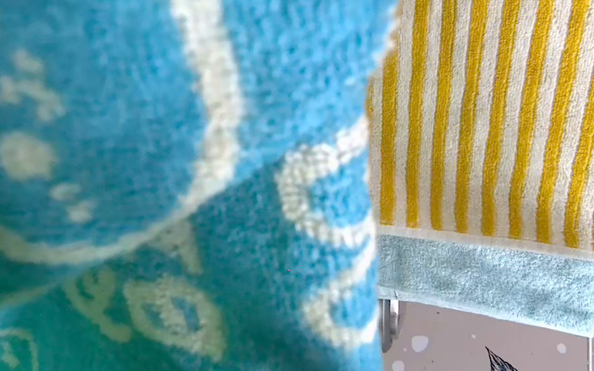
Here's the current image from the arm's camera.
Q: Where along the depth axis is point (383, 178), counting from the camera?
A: about 28.7cm
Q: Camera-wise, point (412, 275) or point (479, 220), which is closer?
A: point (479, 220)
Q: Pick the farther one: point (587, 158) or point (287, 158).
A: point (587, 158)
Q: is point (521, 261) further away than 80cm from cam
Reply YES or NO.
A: NO
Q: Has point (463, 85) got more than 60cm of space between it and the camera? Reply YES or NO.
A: NO
